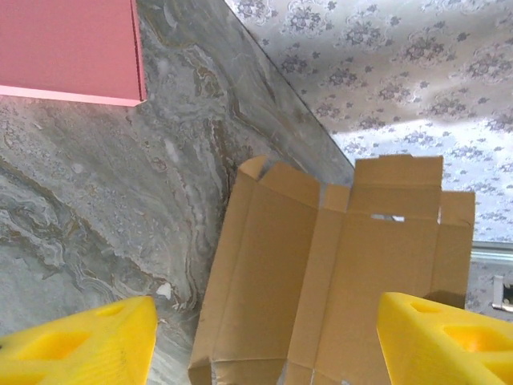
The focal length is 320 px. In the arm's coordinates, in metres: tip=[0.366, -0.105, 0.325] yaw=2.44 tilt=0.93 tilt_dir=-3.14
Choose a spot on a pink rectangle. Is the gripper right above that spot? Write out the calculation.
Pink rectangle: at (68, 48)
Going straight down, the gripper lands at: (45, 249)
Gap right in the picture ≈ 0.002 m
Gap up in the picture ≈ 0.198 m
Picture right, in the arm's axes = (cos(yaw), sin(yaw)) = (cos(2.44), sin(2.44)) = (-0.764, 0.645)
Picture up, in the arm's axes = (-sin(yaw), cos(yaw)) = (-0.645, -0.764)
Move = gap right × picture right + gap up × picture up = 0.002 × (-0.764, 0.645) + 0.198 × (-0.645, -0.764) = (-0.129, -0.150) m
New position = tip + move = (0.366, -0.105) + (-0.129, -0.150) = (0.237, -0.255) m
Distance to move = √((-0.129)² + (-0.150)²) = 0.198 m
Lined up (within 0.02 m)? 0.198 ≥ 0.02, so no
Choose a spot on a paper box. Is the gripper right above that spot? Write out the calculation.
Paper box: at (337, 273)
Going straight down, the gripper lands at: (45, 249)
Gap right in the picture ≈ 0.379 m
Gap up in the picture ≈ -0.054 m
Picture right, in the arm's axes = (cos(yaw), sin(yaw)) = (cos(2.44), sin(2.44)) = (-0.764, 0.645)
Picture up, in the arm's axes = (-sin(yaw), cos(yaw)) = (-0.645, -0.764)
Move = gap right × picture right + gap up × picture up = 0.379 × (-0.764, 0.645) + (-0.054) × (-0.645, -0.764) = (-0.255, 0.286) m
New position = tip + move = (0.366, -0.105) + (-0.255, 0.286) = (0.111, 0.181) m
Distance to move = √((-0.255)² + 0.286²) = 0.383 m
Lined up (within 0.02 m)? 0.383 ≥ 0.02, so no
